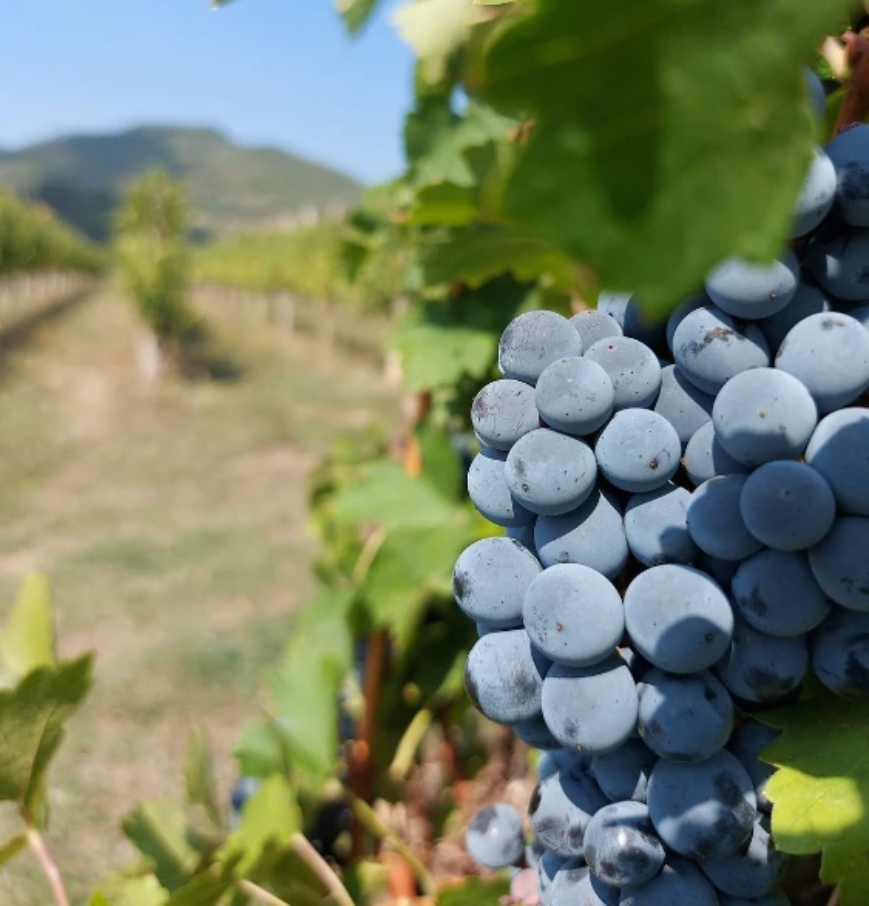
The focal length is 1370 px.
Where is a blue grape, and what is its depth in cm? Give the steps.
Position in the image: (678, 618)
Edge pixels: (636, 578), (718, 658)
Size in the image = √((718 - 636)² + (658 - 578)²) = 115 px
Actual size ≈ 1.5 cm
Depth = focal length · actual size / size in the image = 1370 · 1.5 / 115 = 17.9 cm
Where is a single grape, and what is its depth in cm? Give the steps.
Position in the image: (703, 806)
Edge pixels: (649, 786), (754, 823)
Size in the image = √((754 - 649)² + (823 - 786)²) = 111 px
Actual size ≈ 1.5 cm
Depth = focal length · actual size / size in the image = 1370 · 1.5 / 111 = 18.5 cm
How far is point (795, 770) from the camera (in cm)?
18.5
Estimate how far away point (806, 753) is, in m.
0.185
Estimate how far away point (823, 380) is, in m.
0.176
